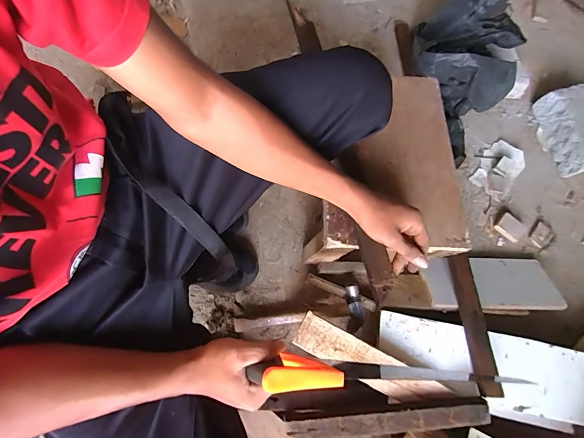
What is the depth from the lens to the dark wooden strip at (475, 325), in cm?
63.3
